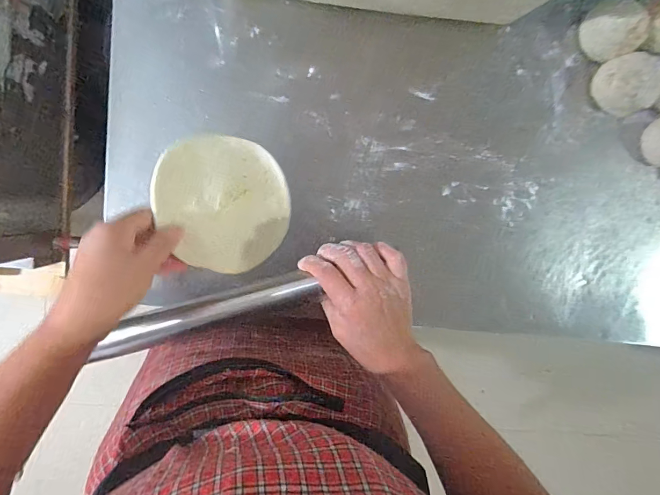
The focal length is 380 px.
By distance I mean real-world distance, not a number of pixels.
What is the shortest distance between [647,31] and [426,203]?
0.287 metres

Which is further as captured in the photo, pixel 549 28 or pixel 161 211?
pixel 549 28

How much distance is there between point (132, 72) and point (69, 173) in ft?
1.276

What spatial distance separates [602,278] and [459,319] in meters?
0.190

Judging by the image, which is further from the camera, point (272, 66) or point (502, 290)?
point (502, 290)

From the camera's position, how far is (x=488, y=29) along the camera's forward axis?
0.442 meters

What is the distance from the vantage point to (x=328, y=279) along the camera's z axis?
1.131ft

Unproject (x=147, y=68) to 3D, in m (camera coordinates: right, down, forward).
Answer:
(-0.192, -0.188, 0.390)

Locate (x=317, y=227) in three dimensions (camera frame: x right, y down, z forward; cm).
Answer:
(-1.6, -2.3, 43.9)

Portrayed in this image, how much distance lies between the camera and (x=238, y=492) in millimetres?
166

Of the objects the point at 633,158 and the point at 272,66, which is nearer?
the point at 272,66

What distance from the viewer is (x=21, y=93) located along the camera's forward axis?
1.750ft

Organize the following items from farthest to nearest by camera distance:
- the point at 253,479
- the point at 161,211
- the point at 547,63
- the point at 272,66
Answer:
the point at 547,63, the point at 272,66, the point at 161,211, the point at 253,479

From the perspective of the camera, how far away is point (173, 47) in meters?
0.392

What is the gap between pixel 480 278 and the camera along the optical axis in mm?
477

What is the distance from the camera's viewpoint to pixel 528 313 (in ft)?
1.603

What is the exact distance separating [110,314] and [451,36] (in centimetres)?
44.7

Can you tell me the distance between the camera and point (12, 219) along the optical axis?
529 mm

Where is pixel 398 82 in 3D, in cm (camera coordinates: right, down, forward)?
(7.7, -18.7, 43.7)

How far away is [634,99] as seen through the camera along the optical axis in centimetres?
43.7

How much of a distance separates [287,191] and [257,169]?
0.140ft

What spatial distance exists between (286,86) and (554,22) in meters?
0.315

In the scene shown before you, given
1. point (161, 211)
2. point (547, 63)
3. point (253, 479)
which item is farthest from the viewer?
point (547, 63)
